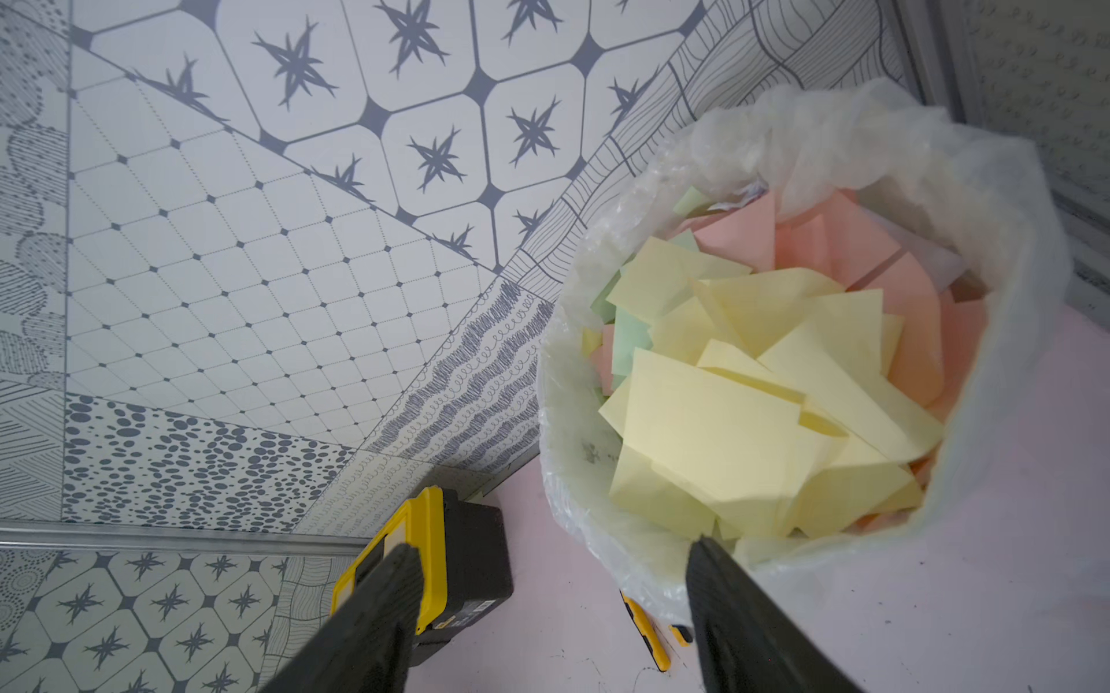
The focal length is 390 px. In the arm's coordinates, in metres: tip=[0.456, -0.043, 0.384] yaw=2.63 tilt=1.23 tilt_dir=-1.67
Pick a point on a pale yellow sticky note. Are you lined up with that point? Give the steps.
Pale yellow sticky note: at (642, 492)
Going straight down, the gripper lands at: (912, 597)
Offset right in the image ≈ -0.043 m
Offset up in the image ≈ 0.039 m
Image right, in the arm's axes = (cos(yaw), sin(yaw)) = (cos(2.63), sin(2.63)) = (-0.872, 0.490)
Image up, in the arm's axes = (-sin(yaw), cos(yaw)) = (-0.490, -0.872)
Move = offset right * image right + offset up * image up = -0.043 * (-0.872, 0.490) + 0.039 * (-0.490, -0.872) = (0.018, -0.055) m
Target = tip + move = (0.456, -0.043) + (0.018, -0.055) = (0.474, -0.098) m
Length of the move = sqrt(0.018^2 + (-0.055)^2) = 0.058 m
Lined up (within 0.02 m)? 0.058 >= 0.02, so no
